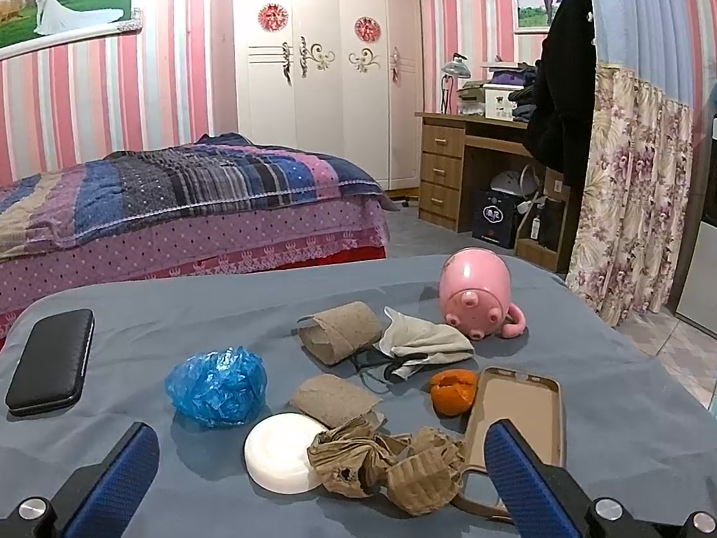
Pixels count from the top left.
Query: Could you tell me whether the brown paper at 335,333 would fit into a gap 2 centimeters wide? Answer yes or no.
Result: No.
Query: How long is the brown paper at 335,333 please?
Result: around 6.9 centimeters
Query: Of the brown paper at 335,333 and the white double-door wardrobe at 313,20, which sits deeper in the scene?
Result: Looks like the white double-door wardrobe.
